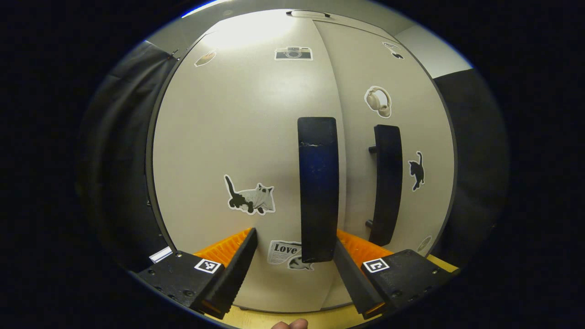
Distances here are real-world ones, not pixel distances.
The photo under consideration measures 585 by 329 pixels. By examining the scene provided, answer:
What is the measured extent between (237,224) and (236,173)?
0.07 m

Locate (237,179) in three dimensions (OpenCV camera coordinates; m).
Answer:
(-0.057, 0.015, 0.147)

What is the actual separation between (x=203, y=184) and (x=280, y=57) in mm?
215

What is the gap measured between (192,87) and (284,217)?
24.3 cm

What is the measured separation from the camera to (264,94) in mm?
148

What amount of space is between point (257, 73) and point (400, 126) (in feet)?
0.68

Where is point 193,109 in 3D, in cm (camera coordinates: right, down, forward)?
(-13.1, -8.7, 14.9)

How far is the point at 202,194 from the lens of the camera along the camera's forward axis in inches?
5.77

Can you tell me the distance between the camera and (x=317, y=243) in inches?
4.16

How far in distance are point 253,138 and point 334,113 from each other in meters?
0.09

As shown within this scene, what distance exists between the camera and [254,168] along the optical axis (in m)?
0.15

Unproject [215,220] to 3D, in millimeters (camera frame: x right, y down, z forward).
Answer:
(-90, 73, 146)

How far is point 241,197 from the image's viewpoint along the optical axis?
0.15m

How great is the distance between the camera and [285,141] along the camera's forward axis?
5.78 inches

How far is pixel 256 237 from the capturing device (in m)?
0.14

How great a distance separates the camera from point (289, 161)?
146 millimetres

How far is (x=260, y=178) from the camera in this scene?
0.15 meters

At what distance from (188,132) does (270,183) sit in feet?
0.42
